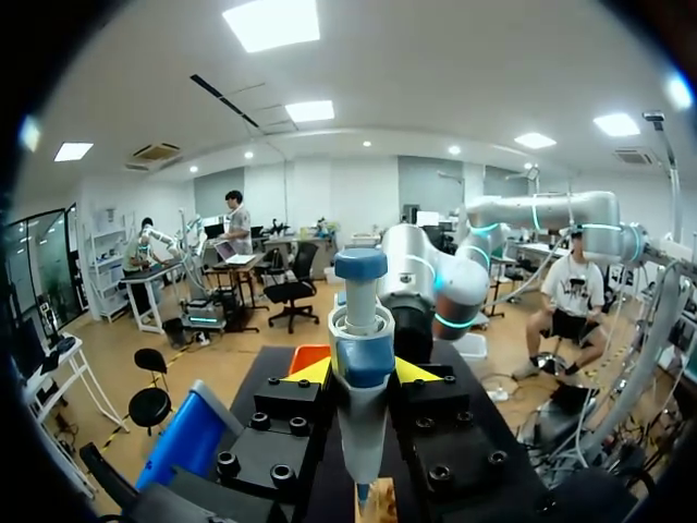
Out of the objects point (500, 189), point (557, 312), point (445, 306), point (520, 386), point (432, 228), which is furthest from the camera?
point (500, 189)

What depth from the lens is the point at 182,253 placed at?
2101 mm

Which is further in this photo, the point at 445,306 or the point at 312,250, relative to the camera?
the point at 312,250

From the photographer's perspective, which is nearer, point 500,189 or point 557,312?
point 557,312

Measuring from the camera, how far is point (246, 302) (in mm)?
3034

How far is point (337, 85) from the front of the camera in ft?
6.23

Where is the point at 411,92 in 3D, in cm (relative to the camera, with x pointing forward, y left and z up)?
(204.0, -60.1, 209.7)

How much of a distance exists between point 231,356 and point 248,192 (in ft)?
14.38

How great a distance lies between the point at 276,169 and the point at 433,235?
152.04 inches

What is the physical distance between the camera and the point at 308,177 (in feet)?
15.55

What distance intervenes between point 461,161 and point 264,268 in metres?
5.20

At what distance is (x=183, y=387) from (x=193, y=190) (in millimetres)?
5663

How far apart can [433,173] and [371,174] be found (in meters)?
1.54

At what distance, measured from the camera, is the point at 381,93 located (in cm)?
210.5

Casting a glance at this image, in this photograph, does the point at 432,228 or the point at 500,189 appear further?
the point at 500,189

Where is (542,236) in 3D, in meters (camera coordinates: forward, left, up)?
(3.955, -4.122, 0.794)

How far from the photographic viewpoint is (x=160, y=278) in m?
3.59

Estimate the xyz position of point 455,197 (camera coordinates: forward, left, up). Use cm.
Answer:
(526.1, -242.5, 187.6)

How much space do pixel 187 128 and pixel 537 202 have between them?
11.994 ft

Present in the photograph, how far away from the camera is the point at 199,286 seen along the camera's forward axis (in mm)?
2312

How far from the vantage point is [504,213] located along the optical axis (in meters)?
0.56

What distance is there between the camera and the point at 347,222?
204.77 inches

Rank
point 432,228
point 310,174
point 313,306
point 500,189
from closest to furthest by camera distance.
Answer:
point 313,306 → point 432,228 → point 310,174 → point 500,189
